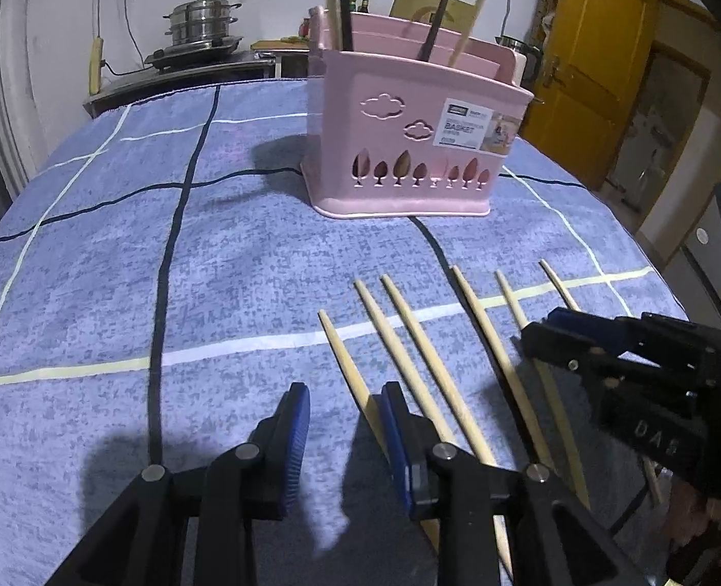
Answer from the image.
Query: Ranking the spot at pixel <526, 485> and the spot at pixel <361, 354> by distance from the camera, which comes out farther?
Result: spot at pixel <361, 354>
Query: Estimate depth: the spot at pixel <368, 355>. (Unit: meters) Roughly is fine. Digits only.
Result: 0.14
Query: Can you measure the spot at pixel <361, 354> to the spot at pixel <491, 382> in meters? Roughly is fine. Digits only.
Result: 0.07
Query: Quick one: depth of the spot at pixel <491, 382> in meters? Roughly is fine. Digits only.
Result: 0.14
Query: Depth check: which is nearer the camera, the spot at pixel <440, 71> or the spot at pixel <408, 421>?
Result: spot at pixel <408, 421>
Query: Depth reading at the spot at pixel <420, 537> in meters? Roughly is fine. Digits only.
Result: 0.09
